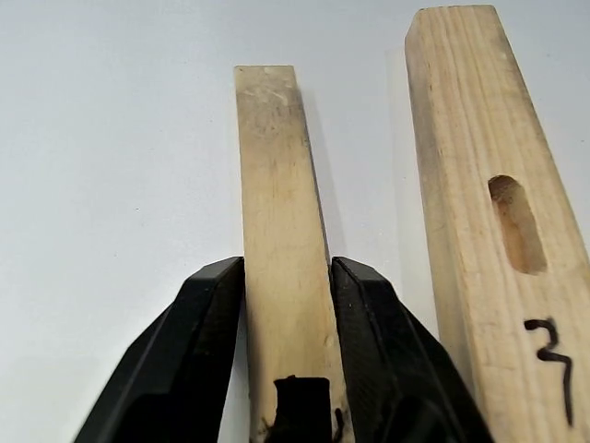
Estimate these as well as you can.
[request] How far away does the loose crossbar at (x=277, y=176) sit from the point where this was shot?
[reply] 10.3 cm
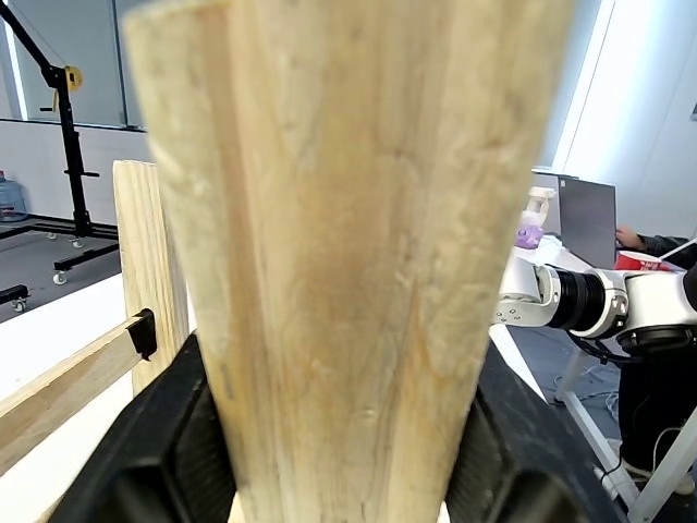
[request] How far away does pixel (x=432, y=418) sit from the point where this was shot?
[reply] 5.9 cm
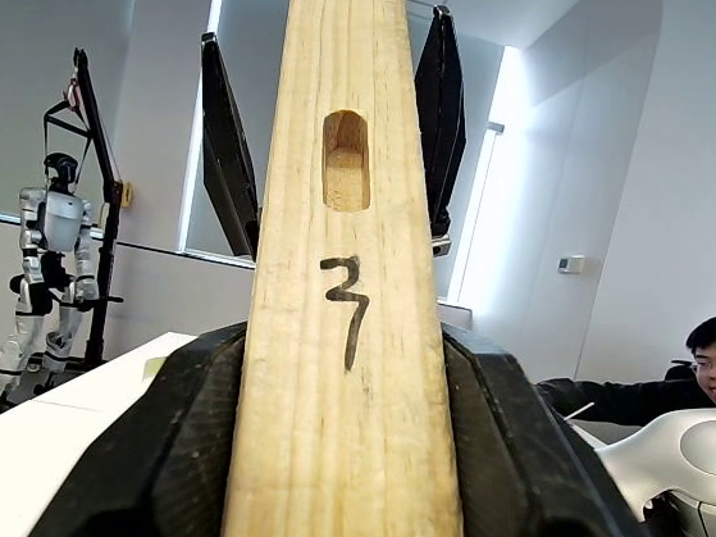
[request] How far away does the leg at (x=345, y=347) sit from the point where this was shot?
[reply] 7.4 cm
